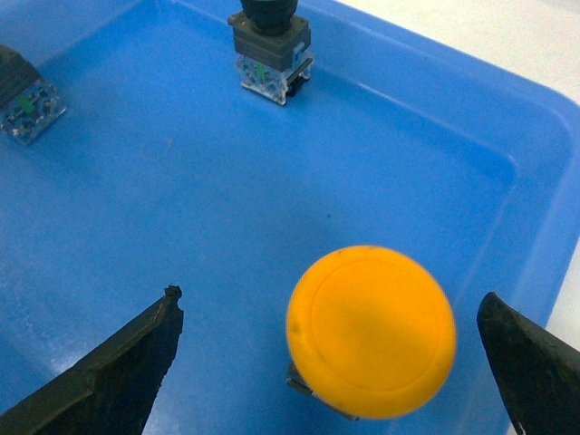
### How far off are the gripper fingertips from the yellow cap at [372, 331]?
approx. 2.6 centimeters

